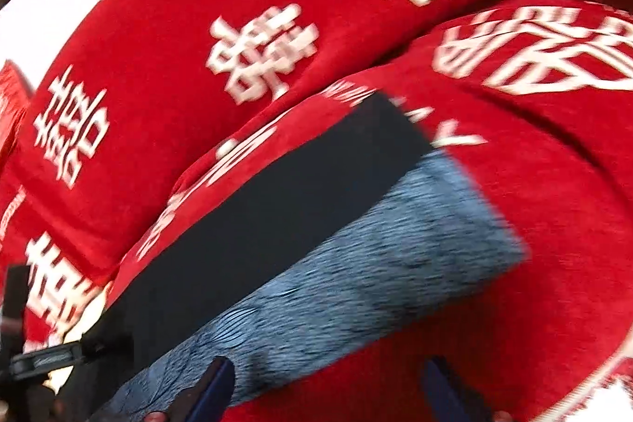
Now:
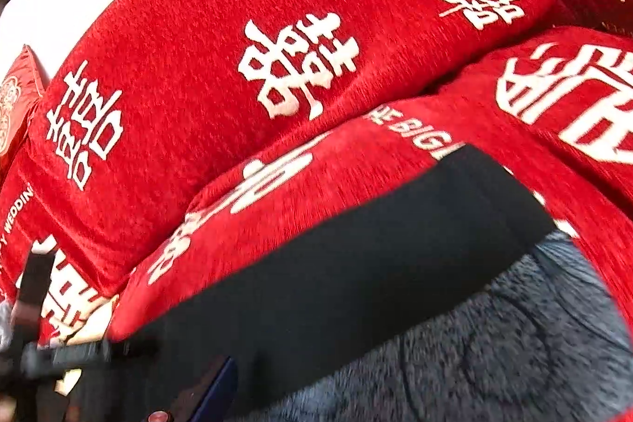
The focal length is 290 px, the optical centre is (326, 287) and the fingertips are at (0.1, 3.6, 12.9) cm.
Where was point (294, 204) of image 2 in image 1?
[256, 165]
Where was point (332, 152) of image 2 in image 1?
[289, 122]
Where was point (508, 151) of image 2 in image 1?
[428, 98]
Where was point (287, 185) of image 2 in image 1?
[253, 153]
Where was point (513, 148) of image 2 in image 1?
[434, 95]
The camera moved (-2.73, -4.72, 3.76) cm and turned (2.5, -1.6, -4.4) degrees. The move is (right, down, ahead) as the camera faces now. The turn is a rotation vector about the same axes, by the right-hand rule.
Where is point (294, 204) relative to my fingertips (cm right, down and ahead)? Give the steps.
Same point in image 1: (256, 165)
Lens distortion: too large to triangulate
Depth by eye ≈ 25.0 cm
Right of the camera ≈ -2.9 cm
Down from the camera ≈ -7.4 cm
Offset = (right, down, depth) - fingertips = (-2.9, -7.4, 25.0) - (0.1, 3.6, 12.9) = (-3.0, -11.0, 12.1) cm
Would closing now pinch that exact spot? no
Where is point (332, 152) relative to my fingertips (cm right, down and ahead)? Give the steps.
Same point in image 1: (289, 122)
Lens distortion: too large to triangulate
Depth by eye ≈ 28.4 cm
Right of the camera ≈ 0.6 cm
Down from the camera ≈ -14.3 cm
Offset = (right, down, depth) - fingertips = (0.6, -14.3, 28.4) - (0.1, 3.6, 12.9) = (0.5, -17.9, 15.5) cm
Would closing now pinch that exact spot? no
